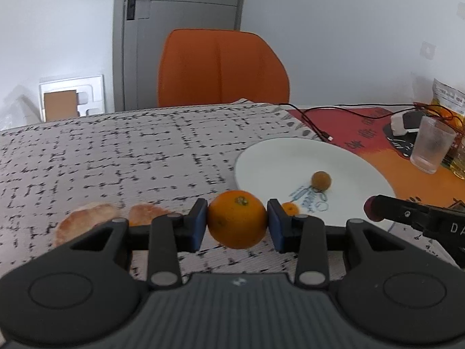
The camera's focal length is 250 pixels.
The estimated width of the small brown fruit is 2.8 cm.
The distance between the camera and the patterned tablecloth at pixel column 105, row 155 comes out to 33.0 cm.
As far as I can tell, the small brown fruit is 31.3 cm from the camera.
